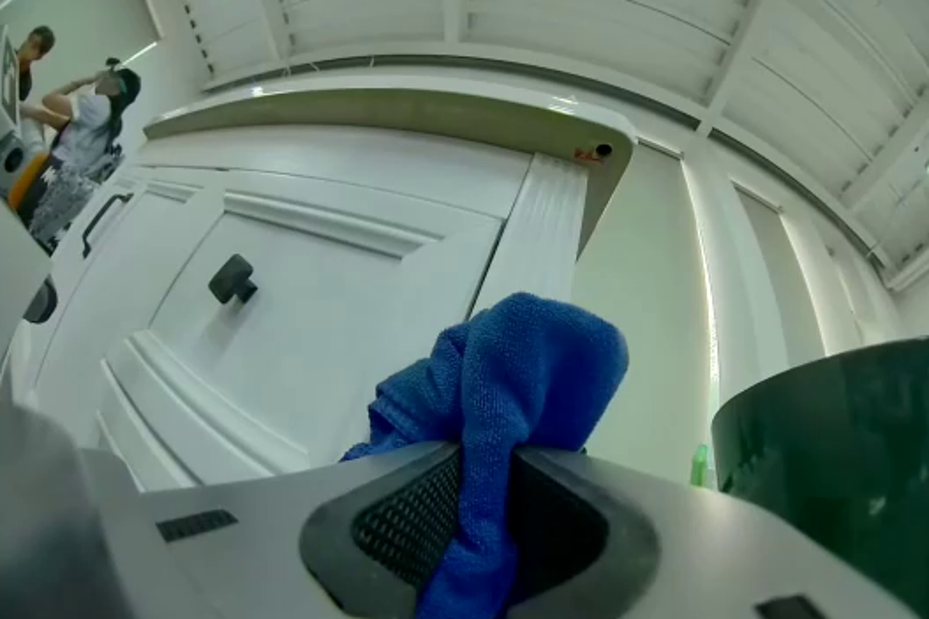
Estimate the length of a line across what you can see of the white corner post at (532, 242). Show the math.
Actual span ≈ 5.0 cm
Edges: (502, 231), (574, 259)
Span in the image = √((574 - 502)² + (259 - 231)²) = 77 px
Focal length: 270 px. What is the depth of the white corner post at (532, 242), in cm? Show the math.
Depth = focal length · actual span / span in the image = 270 · 5.0 / 77 = 17.5 cm
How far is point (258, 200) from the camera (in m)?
0.17
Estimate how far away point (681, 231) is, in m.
1.11
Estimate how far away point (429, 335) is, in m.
0.14
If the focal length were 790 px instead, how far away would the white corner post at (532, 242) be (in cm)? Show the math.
Depth = focal length · actual span / span in the image = 790 · 5.0 / 77 = 51.3 cm
